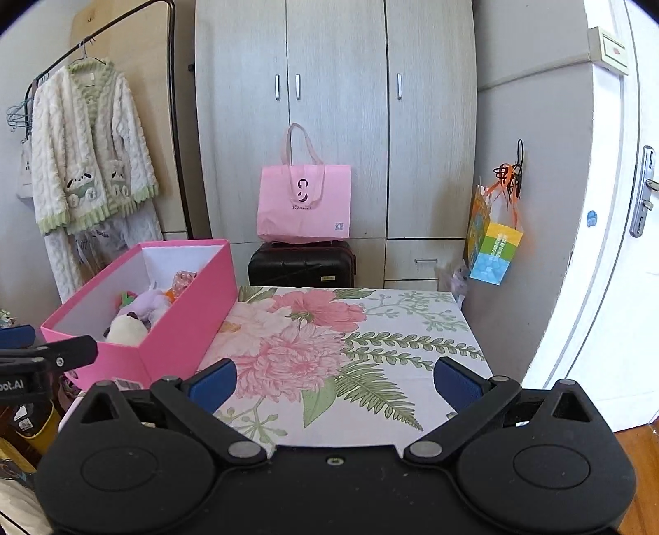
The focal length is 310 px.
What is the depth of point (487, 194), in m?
0.797
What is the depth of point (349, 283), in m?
1.024
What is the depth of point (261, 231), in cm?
100.4
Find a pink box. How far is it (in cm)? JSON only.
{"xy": [175, 348], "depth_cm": 32.6}
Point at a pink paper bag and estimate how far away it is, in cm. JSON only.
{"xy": [303, 201], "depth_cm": 99.1}
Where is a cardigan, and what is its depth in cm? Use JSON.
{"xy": [92, 170], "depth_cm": 76.1}
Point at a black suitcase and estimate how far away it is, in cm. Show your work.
Position in the image: (325, 264)
Endpoints: (248, 264), (355, 264)
Apparent size = 355 - 248 = 107 px
Actual size: about 36.1 cm
Distance = focal length * actual size / apparent size = 310 * 36.1 / 107 = 104.6 cm
